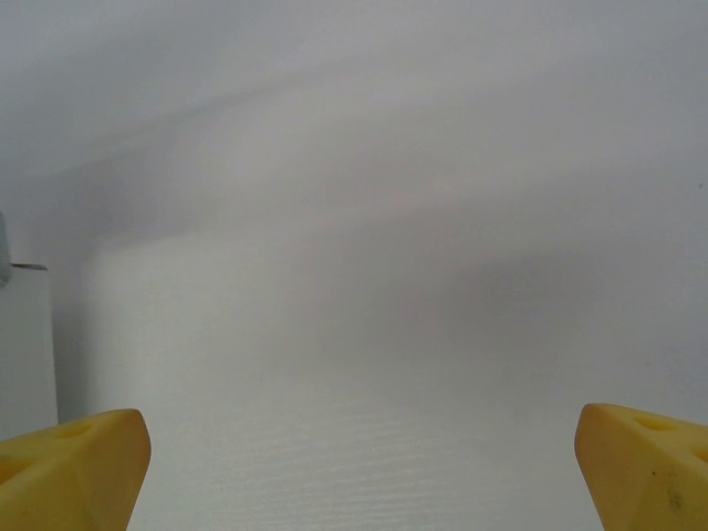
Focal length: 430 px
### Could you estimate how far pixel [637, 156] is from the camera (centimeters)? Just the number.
22.3

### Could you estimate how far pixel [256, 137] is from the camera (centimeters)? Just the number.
30.2

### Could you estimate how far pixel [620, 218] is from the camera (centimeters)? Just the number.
21.4

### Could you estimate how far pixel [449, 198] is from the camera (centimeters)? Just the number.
24.3

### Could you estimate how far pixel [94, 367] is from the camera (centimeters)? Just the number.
26.6

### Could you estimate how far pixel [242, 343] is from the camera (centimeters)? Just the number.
24.5

